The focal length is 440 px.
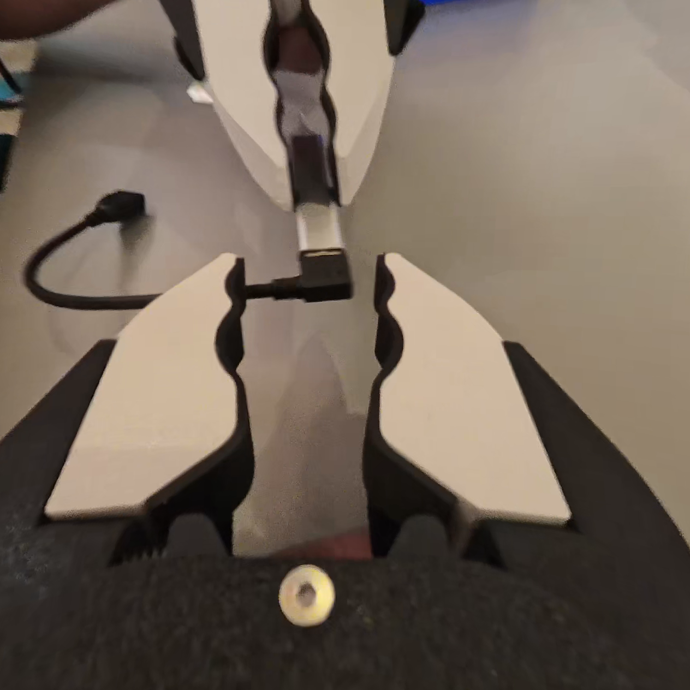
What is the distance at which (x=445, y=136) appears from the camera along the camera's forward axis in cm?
27.3

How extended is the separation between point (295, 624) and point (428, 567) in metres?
0.016

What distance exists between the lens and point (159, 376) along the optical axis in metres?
0.082

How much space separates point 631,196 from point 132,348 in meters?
0.266

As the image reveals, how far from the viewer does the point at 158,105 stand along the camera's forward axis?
300 mm

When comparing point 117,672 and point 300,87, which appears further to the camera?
point 300,87

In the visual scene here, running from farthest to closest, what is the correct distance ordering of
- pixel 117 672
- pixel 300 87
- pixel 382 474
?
pixel 300 87
pixel 382 474
pixel 117 672

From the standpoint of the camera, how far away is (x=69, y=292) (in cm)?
22.3

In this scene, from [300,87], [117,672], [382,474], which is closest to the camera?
[117,672]

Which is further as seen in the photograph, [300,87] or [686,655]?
[300,87]

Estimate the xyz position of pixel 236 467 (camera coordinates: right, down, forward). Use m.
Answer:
(-0.018, 0.020, 0.074)

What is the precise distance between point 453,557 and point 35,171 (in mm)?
336

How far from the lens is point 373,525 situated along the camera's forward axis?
17.1 centimetres

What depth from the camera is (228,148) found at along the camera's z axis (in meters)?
0.275

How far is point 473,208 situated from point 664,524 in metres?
0.205

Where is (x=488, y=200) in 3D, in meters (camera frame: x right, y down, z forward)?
(0.079, -0.082, 0.246)

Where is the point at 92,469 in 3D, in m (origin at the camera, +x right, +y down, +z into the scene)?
(-0.039, 0.019, 0.067)

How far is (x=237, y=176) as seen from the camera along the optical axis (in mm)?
262

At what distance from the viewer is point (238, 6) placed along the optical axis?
0.138m

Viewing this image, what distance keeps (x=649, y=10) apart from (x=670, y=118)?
0.142 meters

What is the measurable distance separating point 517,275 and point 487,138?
107 mm

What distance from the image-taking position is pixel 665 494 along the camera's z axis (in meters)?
0.176
